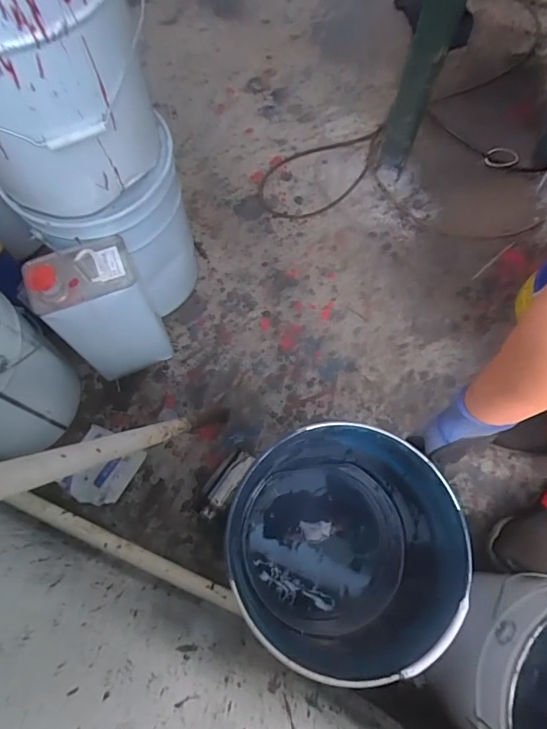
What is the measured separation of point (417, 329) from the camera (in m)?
1.040

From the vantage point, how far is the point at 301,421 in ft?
3.152

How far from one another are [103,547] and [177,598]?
156mm

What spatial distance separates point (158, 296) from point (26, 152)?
0.386 metres

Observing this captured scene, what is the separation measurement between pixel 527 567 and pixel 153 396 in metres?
0.771

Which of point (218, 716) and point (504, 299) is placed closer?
point (218, 716)

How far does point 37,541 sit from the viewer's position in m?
0.738

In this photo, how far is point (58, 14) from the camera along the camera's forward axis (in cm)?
46.7

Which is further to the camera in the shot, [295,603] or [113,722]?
[295,603]

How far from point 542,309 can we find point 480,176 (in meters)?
0.972

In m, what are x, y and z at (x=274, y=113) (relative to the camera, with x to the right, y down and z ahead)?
(0.003, -0.699, 1.264)

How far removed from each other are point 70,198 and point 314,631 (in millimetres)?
762

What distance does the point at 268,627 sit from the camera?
2.323ft

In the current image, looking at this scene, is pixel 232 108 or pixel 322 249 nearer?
pixel 322 249

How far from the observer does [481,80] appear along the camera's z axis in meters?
1.286

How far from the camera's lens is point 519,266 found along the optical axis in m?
1.096

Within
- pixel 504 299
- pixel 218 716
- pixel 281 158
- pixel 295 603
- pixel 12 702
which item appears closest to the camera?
pixel 12 702

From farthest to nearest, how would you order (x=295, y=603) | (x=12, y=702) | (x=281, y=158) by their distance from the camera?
(x=281, y=158) → (x=295, y=603) → (x=12, y=702)

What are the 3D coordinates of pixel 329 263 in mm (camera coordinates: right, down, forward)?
(137, -246, 1109)

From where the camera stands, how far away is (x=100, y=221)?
2.334 ft

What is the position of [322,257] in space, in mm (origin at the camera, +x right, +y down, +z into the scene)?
(122, -264, 1115)

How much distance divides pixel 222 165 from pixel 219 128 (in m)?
0.122

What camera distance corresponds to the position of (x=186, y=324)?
1.051 m
